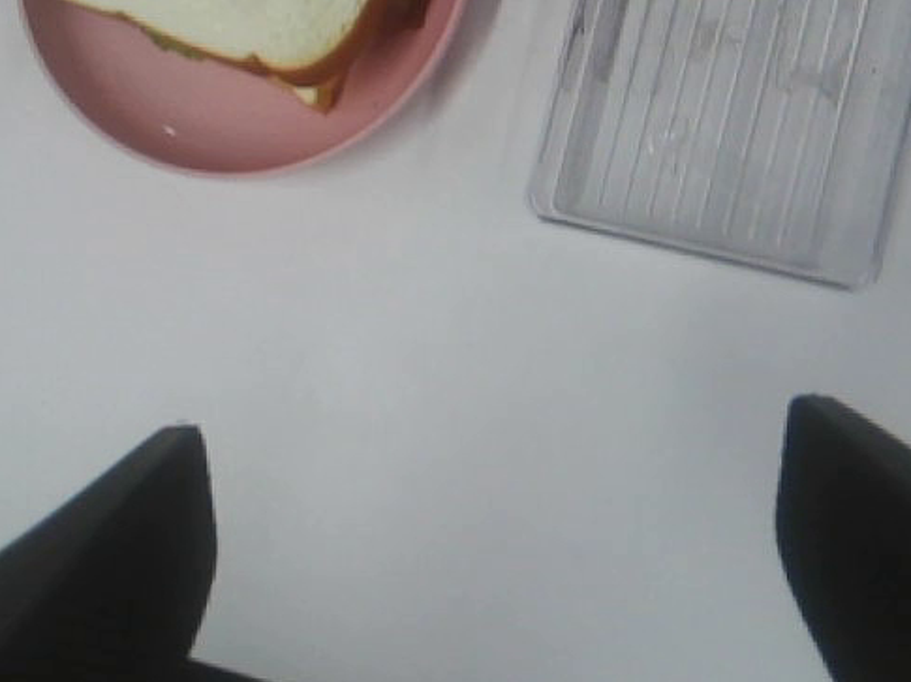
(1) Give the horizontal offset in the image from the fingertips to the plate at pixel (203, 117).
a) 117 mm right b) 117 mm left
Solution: b
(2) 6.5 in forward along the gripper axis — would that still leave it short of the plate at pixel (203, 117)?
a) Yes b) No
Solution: a
